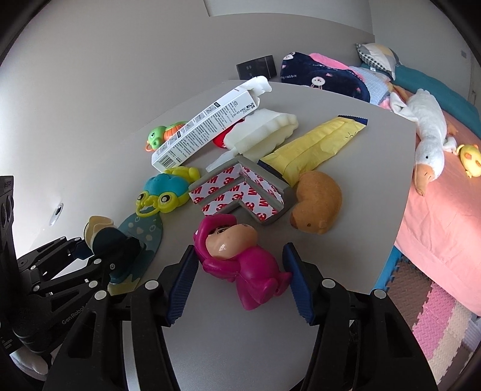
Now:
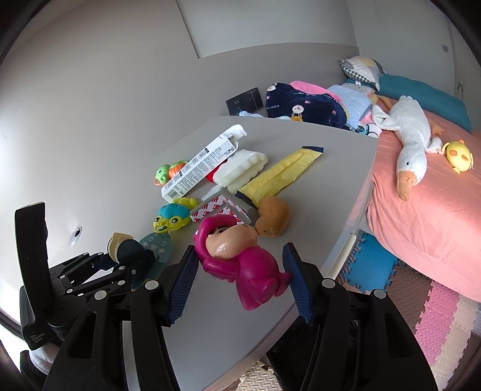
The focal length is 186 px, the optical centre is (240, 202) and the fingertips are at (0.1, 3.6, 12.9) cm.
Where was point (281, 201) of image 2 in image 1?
[331, 180]
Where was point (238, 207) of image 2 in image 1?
[265, 183]
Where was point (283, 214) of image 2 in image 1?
[336, 200]
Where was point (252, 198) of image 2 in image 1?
[284, 172]
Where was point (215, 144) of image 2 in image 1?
[228, 97]
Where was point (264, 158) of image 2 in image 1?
[294, 122]
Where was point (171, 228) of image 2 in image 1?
[161, 210]
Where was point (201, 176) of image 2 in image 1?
[207, 139]
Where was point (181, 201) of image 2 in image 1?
[176, 171]
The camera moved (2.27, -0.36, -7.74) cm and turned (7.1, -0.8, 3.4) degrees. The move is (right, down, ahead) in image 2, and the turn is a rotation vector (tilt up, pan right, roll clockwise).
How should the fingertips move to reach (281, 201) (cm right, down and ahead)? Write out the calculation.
Match in image 1: (331, 180)
Lens distortion: too large to triangulate
Depth: about 19.9 cm
Right of the camera = (x - centre x) * depth / focal length = (281 - 240) * 19.9 / 186 = 4.4 cm
Down from the camera = (y - centre y) * depth / focal length = (201 - 202) * 19.9 / 186 = -0.1 cm
Offset = (right, down, depth) - fingertips = (4.4, -0.1, 19.9) - (0.1, 3.6, 12.9) = (4.3, -3.7, 7.0) cm
Between the fingers? no
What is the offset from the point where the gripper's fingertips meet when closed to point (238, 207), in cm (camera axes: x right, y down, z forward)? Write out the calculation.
Match in image 1: (265, 183)
Lens distortion: small
With the camera's turn undone = (265, 183) rotated by (-7.1, 0.8, -3.4) degrees = (267, 205)
Disparity in x = 267 - 238 = 29 px
Pixels from centre = 267 - 240 = 27 px
Depth = (focal length * move right - pixels from centre * move ahead) / disparity = (186 * 2.27 - 27 * (-7.74)) / 29 = (422.22 - (-208.98)) / 29 = 631.2 / 29 = 21.8 cm
Right of the camera = (x - centre x) * depth / focal length = (238 - 240) * 21.8 / 186 = -0.2 cm
Down from the camera = (y - centre y) * depth / focal length = (207 - 202) * 21.8 / 186 = 0.6 cm
Offset = (right, down, depth) - fingertips = (-0.2, 0.6, 21.8) - (0.1, 3.6, 12.9) = (-0.3, -3.0, 8.9) cm
Between the fingers? no
